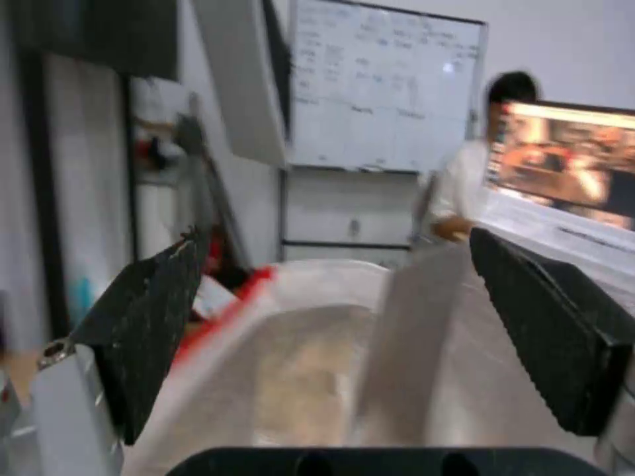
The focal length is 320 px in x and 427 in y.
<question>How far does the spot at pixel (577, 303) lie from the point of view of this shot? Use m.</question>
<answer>0.08</answer>
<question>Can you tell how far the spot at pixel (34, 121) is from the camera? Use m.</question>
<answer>0.63</answer>
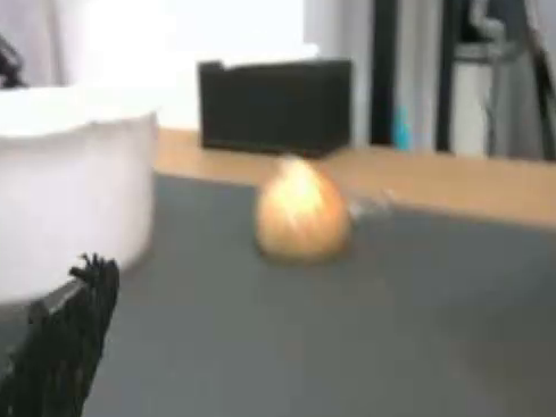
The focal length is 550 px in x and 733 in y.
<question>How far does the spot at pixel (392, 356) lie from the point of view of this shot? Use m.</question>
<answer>0.35</answer>
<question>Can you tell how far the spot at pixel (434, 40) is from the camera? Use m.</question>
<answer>1.34</answer>
